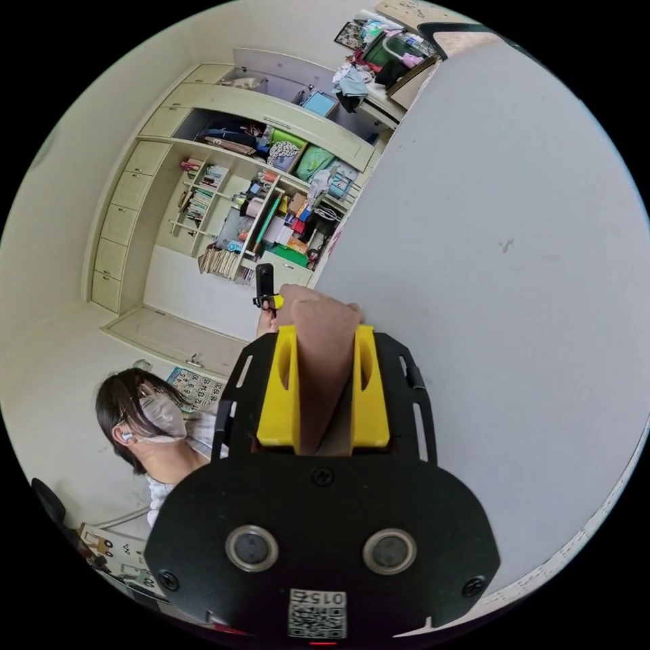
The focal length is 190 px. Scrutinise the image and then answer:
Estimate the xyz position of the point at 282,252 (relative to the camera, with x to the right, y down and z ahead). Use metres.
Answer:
(-0.495, -0.860, 2.030)

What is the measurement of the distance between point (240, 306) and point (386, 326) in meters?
2.753

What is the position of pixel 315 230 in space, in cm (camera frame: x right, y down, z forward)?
(-12.7, -120.1, 217.0)

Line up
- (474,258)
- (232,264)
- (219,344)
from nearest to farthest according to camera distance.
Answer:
(474,258)
(232,264)
(219,344)

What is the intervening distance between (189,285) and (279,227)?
1526 mm

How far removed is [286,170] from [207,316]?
2202mm

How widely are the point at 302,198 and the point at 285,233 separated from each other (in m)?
0.473

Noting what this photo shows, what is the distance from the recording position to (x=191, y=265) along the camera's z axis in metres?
2.143

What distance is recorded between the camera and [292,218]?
205.9cm

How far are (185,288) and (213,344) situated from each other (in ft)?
3.070

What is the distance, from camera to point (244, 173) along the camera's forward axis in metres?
1.701

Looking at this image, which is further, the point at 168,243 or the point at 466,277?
the point at 168,243

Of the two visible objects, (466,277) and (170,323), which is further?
(170,323)

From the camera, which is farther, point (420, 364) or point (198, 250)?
point (198, 250)

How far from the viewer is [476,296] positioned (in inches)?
3.56

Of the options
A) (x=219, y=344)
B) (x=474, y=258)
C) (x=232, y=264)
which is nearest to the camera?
(x=474, y=258)

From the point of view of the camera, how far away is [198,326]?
98.04 inches

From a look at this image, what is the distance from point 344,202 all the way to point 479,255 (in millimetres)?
2145

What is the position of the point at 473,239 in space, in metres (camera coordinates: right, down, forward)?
(0.102, -0.061, 0.098)

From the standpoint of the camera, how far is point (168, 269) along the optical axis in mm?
2059

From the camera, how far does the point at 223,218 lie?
1969mm

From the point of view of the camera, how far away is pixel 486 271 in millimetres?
87

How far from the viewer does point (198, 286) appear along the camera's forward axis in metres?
2.291
